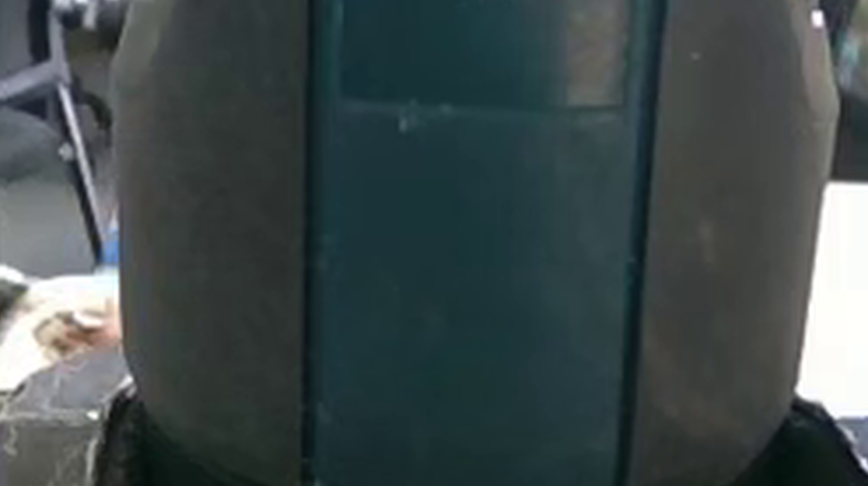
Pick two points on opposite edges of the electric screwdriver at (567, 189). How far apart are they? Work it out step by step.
True span ≈ 3.6 cm
Endpoints: (119, 184), (819, 192)
Span in pixels = √((819 - 119)² + (192 - 184)²) = 700 px
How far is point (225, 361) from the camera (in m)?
0.07
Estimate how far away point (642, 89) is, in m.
0.06
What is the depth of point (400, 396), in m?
0.07
